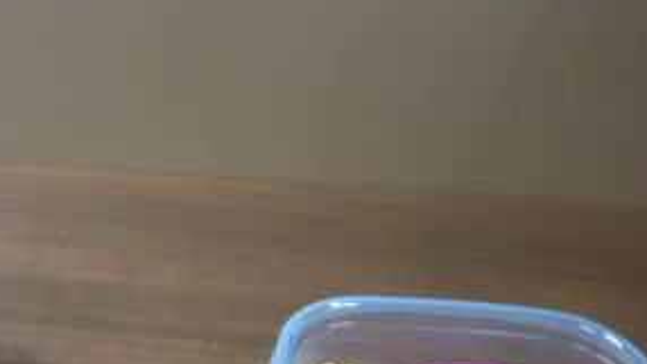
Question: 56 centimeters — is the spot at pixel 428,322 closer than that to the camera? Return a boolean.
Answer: true

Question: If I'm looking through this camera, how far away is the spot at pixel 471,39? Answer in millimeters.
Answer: 592 millimeters from the camera.

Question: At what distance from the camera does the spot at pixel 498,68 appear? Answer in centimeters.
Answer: Depth: 60.3 centimeters.

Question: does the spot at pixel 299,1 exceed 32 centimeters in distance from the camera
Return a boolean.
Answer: true

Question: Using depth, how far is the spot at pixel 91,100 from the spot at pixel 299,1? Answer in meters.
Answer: Roughly 0.191 meters in a straight line.

